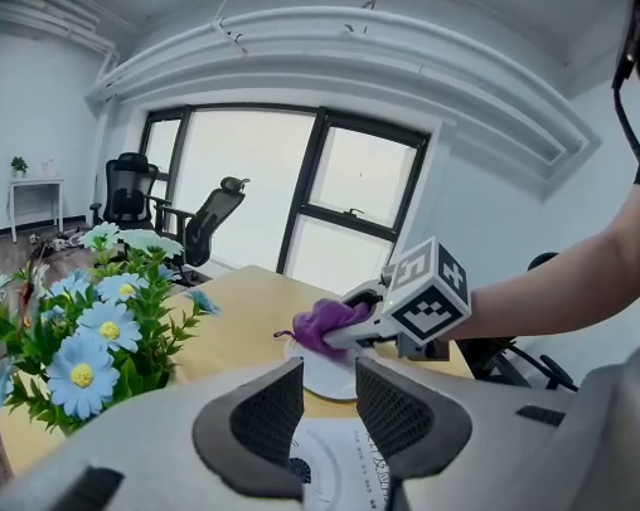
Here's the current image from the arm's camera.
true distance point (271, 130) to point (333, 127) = 1.9 feet
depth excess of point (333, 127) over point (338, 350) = 4.0 feet
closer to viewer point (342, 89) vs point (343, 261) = point (342, 89)
